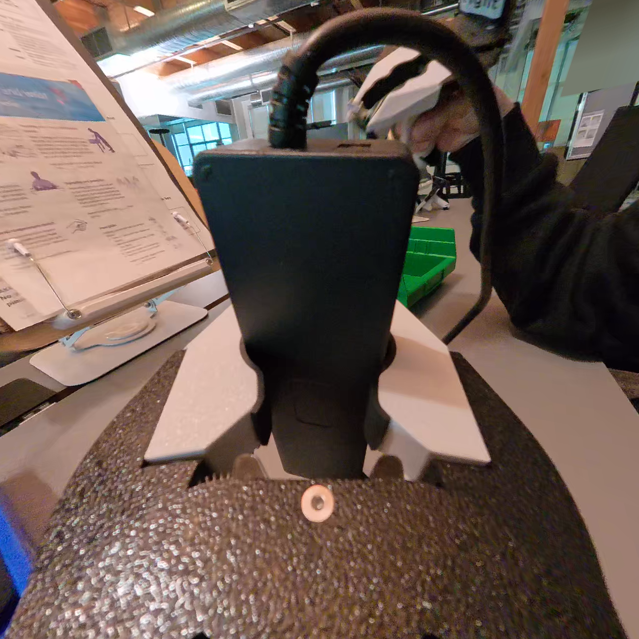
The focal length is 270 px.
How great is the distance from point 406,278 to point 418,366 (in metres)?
0.439

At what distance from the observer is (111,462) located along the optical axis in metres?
0.060

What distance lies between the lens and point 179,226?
0.427 meters

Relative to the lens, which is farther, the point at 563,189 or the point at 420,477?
the point at 563,189

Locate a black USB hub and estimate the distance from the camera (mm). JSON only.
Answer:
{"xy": [308, 248], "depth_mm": 64}

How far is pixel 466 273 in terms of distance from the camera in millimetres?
571

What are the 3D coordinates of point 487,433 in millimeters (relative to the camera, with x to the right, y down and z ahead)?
(42, 28, 67)

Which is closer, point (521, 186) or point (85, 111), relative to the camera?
point (521, 186)

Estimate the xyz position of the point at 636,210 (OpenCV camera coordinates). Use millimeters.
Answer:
(325, -112, 276)

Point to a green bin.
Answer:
(427, 261)

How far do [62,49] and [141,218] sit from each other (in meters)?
0.260

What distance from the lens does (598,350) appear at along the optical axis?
0.305 meters

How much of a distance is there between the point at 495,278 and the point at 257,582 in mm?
396

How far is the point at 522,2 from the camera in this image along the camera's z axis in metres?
3.384

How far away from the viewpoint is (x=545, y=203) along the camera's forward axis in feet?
0.953

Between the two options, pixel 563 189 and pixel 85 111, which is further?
pixel 85 111

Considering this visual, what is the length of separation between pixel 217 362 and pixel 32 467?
309 mm

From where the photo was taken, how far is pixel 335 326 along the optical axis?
0.077 meters

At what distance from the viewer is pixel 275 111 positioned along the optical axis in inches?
2.11
